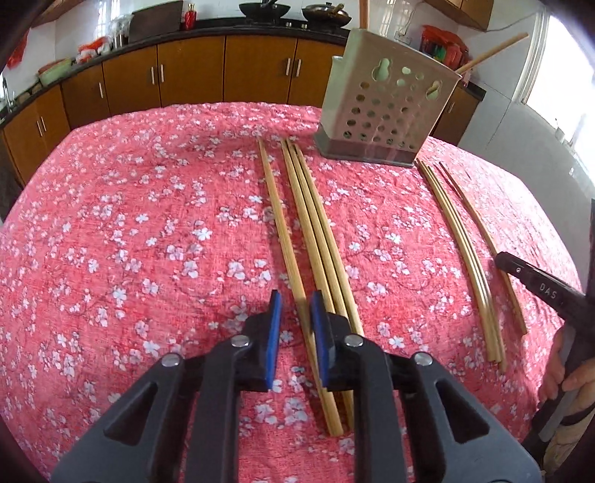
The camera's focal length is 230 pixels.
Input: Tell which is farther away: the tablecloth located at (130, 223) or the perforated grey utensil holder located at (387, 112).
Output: The perforated grey utensil holder is the more distant one.
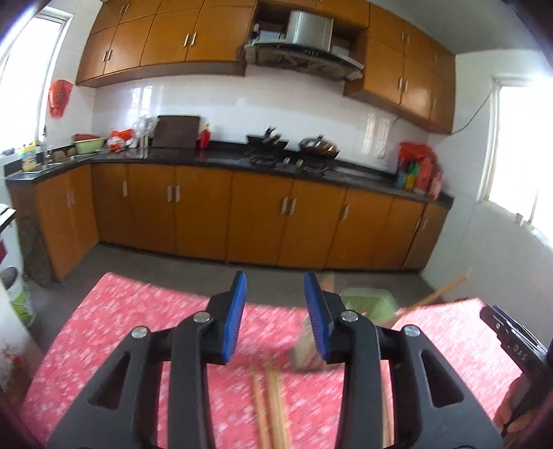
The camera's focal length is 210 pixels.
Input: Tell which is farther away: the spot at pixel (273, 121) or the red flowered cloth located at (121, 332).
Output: The spot at pixel (273, 121) is the more distant one.
